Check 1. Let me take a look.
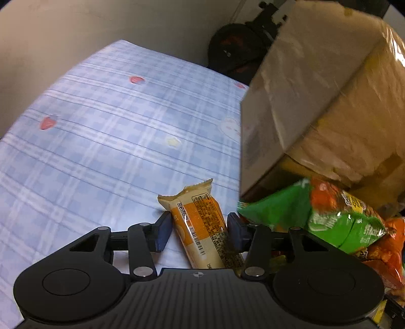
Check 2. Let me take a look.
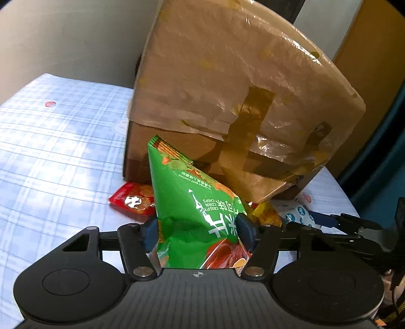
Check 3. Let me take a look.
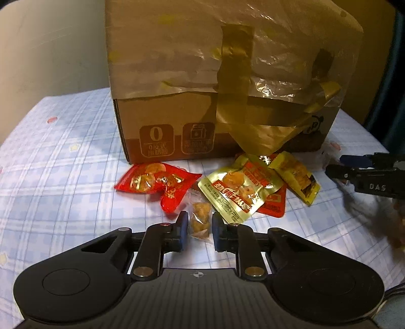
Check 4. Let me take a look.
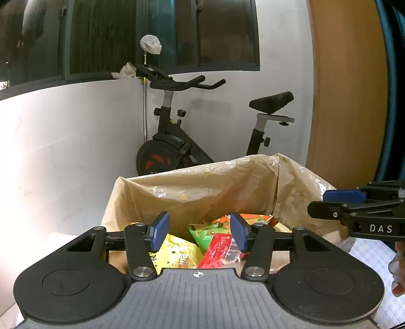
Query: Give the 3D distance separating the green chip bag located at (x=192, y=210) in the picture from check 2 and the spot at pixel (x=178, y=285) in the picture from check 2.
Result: ~0.063 m
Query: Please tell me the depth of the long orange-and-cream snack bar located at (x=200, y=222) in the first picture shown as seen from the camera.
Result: ~0.138 m
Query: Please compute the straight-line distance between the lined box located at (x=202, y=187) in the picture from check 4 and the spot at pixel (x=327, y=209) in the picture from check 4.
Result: ~0.183 m
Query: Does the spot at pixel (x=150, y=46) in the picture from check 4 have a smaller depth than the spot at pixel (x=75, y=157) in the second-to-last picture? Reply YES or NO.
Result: NO
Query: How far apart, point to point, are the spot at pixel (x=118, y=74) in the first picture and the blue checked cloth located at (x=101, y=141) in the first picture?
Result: ~0.166 m
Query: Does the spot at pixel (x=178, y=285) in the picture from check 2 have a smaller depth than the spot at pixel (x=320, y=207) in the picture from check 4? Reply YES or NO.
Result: YES
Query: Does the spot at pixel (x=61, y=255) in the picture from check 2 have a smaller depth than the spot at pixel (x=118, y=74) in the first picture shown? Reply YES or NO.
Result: YES
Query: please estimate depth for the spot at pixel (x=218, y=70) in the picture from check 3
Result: ~0.153 m
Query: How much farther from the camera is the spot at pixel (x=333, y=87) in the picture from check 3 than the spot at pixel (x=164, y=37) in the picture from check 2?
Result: 0.045 m
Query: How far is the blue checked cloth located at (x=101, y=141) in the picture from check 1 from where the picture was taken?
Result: ~0.207 m
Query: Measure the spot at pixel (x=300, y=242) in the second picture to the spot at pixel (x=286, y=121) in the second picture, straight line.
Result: ~0.138 m
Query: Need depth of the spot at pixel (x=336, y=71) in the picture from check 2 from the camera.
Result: ~0.135 m
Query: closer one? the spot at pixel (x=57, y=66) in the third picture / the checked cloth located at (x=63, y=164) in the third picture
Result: the checked cloth located at (x=63, y=164) in the third picture
